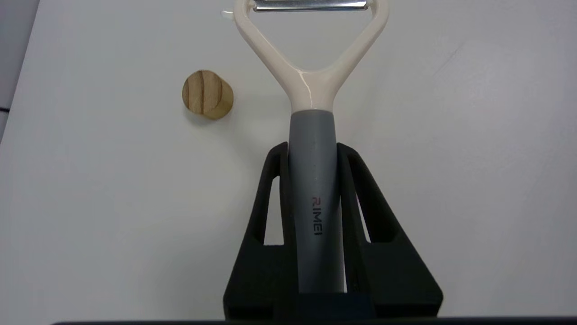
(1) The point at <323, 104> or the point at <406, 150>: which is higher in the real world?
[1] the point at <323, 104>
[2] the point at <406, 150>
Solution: 1
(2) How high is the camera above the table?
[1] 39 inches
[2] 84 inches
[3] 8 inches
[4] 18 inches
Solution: 3
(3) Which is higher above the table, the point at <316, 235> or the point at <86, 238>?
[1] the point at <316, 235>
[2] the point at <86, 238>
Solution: 1
